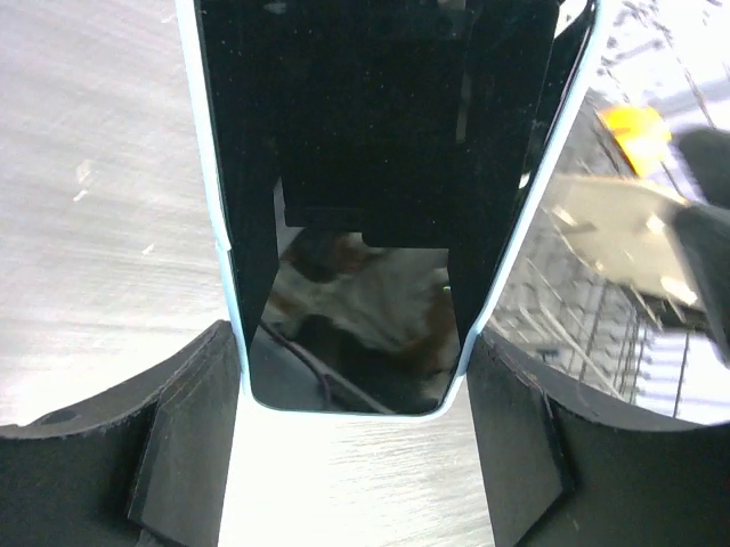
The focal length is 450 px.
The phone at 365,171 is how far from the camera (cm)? about 10.0 centimetres
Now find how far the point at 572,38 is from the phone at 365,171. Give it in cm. about 4.6 centimetres
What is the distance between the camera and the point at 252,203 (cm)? about 10.6 centimetres
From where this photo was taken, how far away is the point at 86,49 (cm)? about 31.2 centimetres
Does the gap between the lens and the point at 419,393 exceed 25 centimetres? no
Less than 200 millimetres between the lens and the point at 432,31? yes
